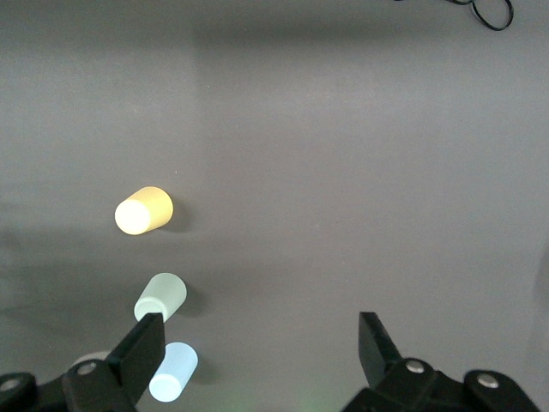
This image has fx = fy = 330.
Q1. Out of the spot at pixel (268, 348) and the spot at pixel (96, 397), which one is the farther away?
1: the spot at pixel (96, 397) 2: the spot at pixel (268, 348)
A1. 2

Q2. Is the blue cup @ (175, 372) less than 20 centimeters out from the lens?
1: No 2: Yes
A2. 1

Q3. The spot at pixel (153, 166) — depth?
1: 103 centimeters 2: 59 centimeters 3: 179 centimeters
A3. 2

